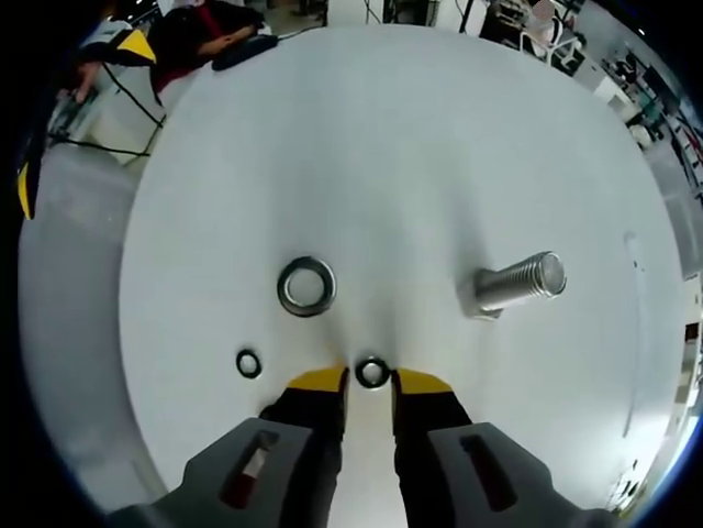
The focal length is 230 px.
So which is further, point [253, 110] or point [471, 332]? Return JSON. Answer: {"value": "point [253, 110]"}
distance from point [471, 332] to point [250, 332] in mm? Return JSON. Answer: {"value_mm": 133}
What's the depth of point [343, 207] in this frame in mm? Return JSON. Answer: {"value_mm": 144}
